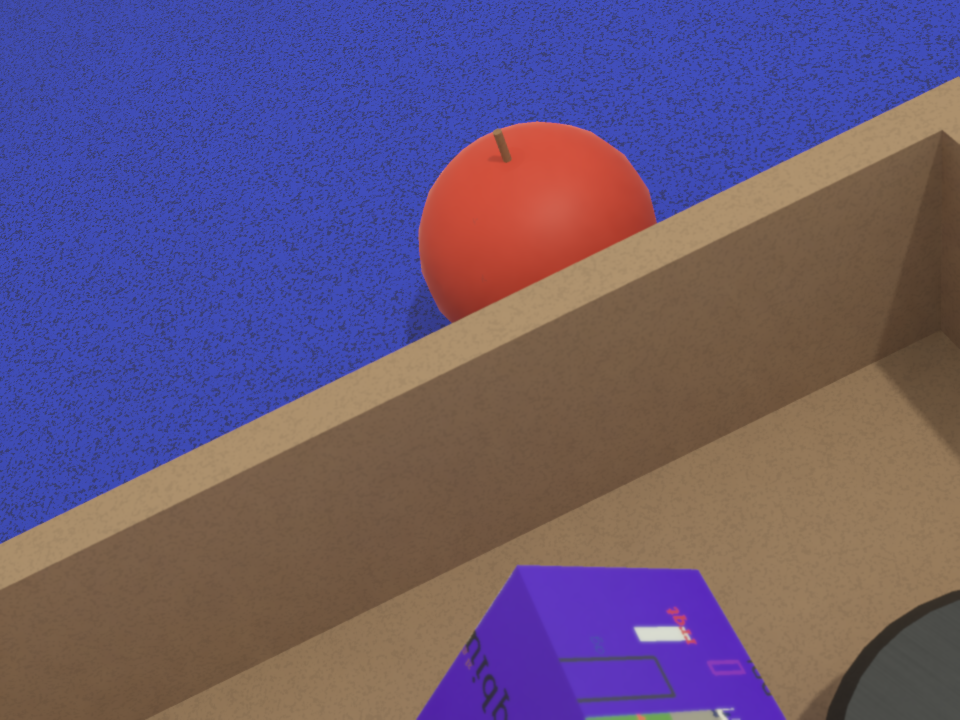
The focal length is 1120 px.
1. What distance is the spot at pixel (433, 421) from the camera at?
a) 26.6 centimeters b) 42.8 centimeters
a
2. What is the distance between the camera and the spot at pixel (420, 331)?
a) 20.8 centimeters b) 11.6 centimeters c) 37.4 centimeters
c
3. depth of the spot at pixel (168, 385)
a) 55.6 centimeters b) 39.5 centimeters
b
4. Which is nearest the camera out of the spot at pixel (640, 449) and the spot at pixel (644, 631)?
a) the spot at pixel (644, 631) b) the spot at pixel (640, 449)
a
